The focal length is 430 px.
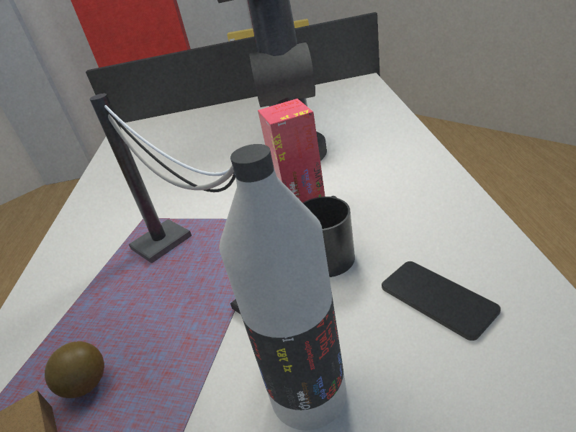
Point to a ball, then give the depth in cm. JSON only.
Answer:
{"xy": [74, 369], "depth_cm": 50.5}

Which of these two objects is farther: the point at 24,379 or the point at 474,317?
the point at 24,379

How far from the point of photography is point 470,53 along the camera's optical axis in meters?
2.526

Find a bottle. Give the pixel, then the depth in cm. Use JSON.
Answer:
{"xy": [284, 293], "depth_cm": 34.0}

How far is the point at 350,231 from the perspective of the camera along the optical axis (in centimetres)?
62.0

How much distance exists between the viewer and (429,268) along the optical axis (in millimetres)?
621

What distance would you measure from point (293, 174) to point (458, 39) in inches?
91.47

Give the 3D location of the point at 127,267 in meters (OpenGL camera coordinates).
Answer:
(-0.278, -0.089, -0.739)

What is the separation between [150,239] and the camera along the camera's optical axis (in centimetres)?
76.9

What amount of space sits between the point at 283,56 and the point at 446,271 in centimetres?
49.6

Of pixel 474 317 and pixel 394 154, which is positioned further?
pixel 394 154

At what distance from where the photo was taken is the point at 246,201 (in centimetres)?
32.1

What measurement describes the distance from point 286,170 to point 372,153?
31.8 cm

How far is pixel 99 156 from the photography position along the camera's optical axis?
1161 millimetres

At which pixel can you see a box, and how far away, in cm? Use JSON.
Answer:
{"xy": [294, 147], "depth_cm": 65.9}

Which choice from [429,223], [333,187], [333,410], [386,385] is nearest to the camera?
[333,410]

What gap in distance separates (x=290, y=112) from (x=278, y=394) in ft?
1.317

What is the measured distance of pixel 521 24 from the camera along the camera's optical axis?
2254 millimetres

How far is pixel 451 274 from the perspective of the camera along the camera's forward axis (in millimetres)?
604

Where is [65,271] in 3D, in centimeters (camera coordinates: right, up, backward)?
(-39.7, -9.9, -76.2)

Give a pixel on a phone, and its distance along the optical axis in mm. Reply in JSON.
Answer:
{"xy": [442, 299], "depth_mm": 560}
